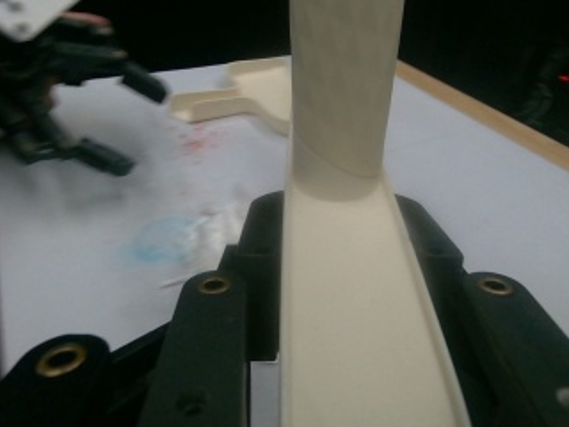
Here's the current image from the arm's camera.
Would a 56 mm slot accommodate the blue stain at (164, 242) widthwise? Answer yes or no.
yes

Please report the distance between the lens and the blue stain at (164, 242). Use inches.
10.8 in

